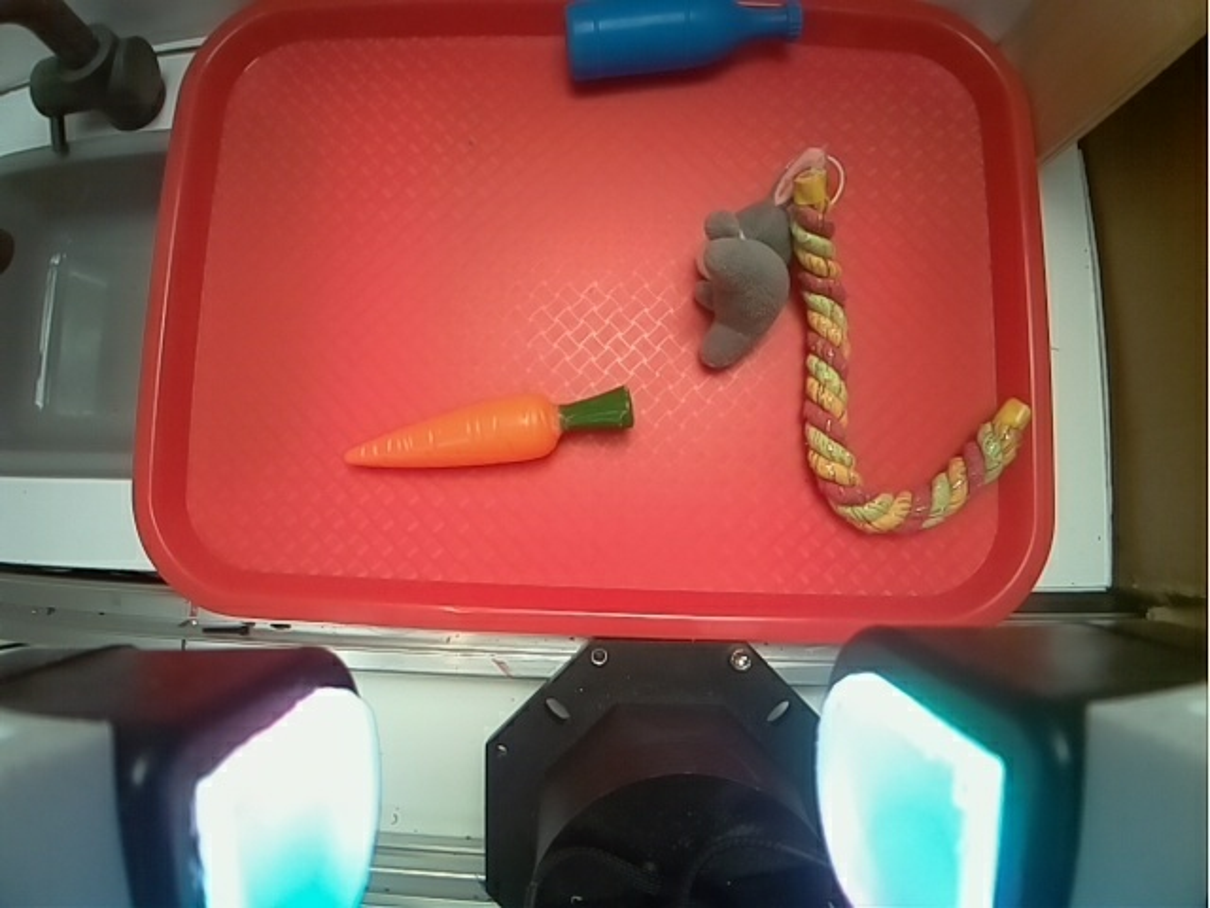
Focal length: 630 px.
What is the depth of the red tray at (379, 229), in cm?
29.0
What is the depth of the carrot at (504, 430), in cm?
28.3
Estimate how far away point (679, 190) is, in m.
0.290
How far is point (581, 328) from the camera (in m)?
0.289
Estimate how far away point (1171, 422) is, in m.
0.259
